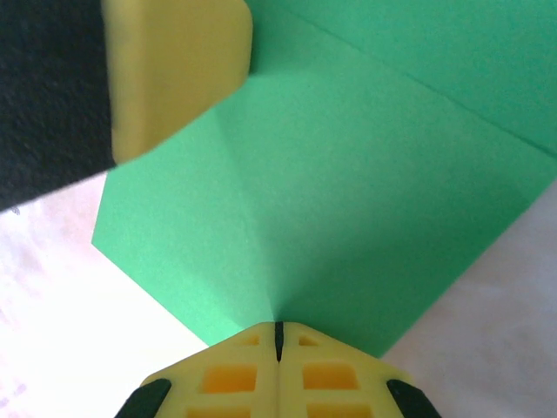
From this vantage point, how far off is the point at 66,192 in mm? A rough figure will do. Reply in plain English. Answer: The point at 66,192 is at a depth of 120 millimeters.
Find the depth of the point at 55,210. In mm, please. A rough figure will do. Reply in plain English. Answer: The range from the camera to the point at 55,210 is 126 millimeters.
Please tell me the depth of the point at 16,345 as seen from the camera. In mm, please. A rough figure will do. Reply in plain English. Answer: The point at 16,345 has a depth from the camera of 173 millimeters.
